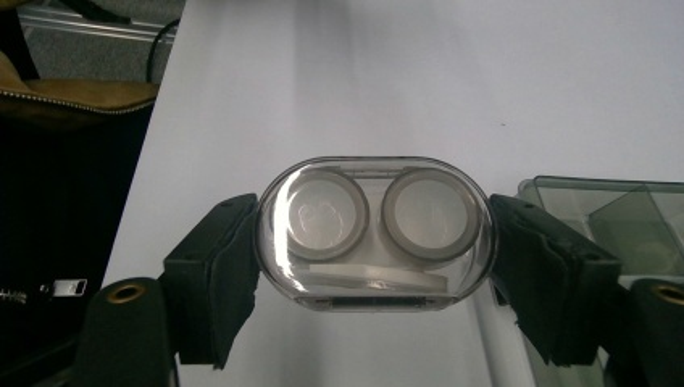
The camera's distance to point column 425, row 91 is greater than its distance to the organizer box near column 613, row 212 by 2.1 inches.
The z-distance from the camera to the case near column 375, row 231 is 3.5 inches.
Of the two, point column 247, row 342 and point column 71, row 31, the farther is point column 71, row 31.
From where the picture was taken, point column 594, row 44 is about 12.1 inches away.
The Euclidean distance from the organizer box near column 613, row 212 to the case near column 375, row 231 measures 6.6 inches.
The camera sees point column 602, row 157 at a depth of 9.5 inches.
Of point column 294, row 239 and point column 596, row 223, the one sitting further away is point column 596, row 223.
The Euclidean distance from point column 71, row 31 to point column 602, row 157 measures 57.2 inches.
